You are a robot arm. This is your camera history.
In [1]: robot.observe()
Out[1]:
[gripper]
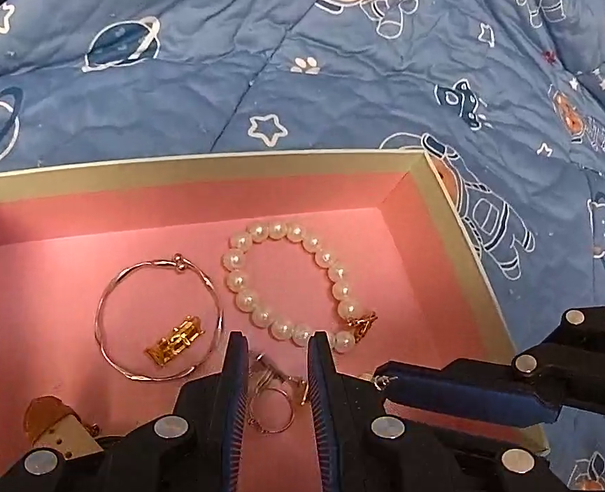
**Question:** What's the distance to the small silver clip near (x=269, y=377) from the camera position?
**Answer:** roughly 16.7 cm

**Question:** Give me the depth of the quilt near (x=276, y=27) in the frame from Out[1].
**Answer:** roughly 25.6 cm

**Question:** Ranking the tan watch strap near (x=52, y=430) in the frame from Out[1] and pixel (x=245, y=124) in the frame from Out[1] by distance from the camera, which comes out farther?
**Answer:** pixel (x=245, y=124) in the frame from Out[1]

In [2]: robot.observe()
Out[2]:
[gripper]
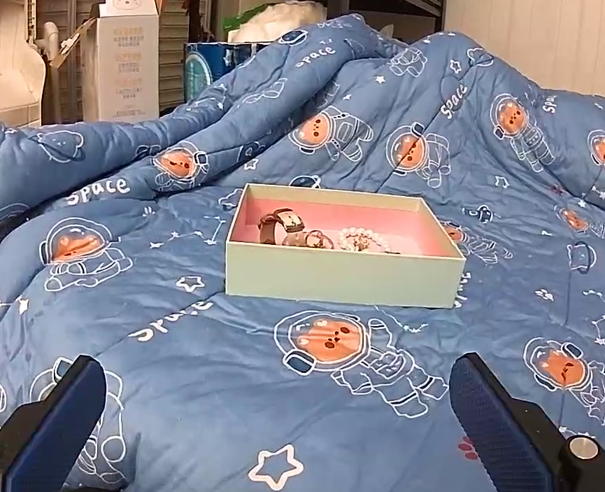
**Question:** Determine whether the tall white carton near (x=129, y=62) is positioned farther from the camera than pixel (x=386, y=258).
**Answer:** yes

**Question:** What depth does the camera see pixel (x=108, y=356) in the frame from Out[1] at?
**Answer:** roughly 14.7 cm

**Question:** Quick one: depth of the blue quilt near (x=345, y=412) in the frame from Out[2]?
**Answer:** roughly 23.6 cm

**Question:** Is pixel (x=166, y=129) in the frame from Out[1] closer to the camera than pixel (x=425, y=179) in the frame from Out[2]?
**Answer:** yes

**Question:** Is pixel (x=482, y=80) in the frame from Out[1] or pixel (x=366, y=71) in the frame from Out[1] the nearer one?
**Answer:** pixel (x=366, y=71) in the frame from Out[1]

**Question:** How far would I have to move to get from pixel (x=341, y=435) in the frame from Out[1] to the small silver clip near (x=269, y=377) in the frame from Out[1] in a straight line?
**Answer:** roughly 9.2 cm

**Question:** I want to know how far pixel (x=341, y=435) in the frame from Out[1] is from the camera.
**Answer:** roughly 7.9 cm

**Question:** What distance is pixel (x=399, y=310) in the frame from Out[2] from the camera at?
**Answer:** roughly 34.8 cm

